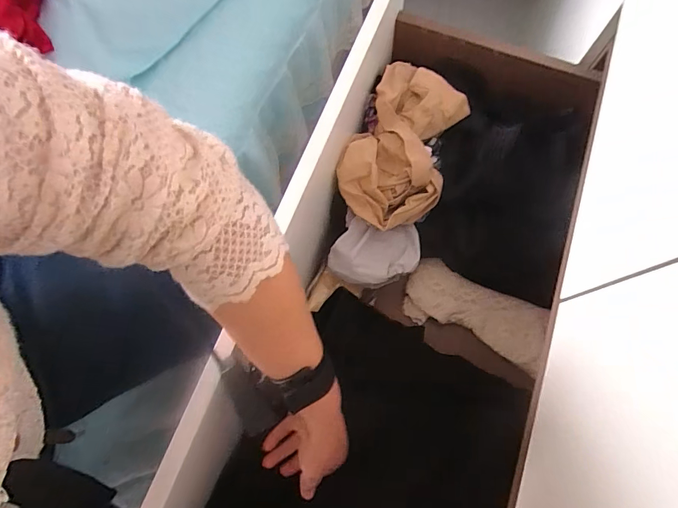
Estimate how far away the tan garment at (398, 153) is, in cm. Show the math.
Opposite edges: (439, 74), (366, 222)
True size: about 23.3 cm
Size in pixels = sqrt((439 - 366)^2 + (222 - 74)^2) = 165 px
Focal length: about 400 px
Distance = focal length * true size / size in pixels = 400 * 23.3 / 165 = 56.5 cm
